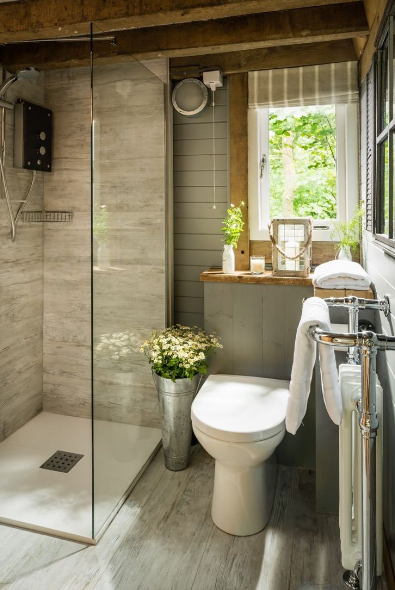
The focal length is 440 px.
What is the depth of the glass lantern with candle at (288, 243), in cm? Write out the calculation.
Edge pixels: (290, 218), (290, 276)
Real span ≈ 31.9 cm
Apparent span = 276 - 218 = 58 px
Distance from the camera = focal length × real span / apparent span = 440 × 31.9 / 58 = 242.0 cm
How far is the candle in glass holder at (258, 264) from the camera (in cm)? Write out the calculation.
Edge pixels: (257, 256), (257, 274)
Real span ≈ 10.6 cm
Apparent span = 274 - 256 = 18 px
Distance from the camera = focal length × real span / apparent span = 440 × 10.6 / 18 = 259.1 cm
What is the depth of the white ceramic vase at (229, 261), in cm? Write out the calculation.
Edge pixels: (228, 244), (228, 273)
Real span ≈ 16.8 cm
Apparent span = 273 - 244 = 29 px
Distance from the camera = focal length × real span / apparent span = 440 × 16.8 / 29 = 254.9 cm
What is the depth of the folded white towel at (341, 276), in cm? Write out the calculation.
Edge pixels: (312, 277), (370, 279)
Real span ≈ 26.0 cm
Apparent span = √((370 - 312)² + (279 - 277)²) = 58 px
Distance from the camera = focal length × real span / apparent span = 440 × 26.0 / 58 = 197.2 cm
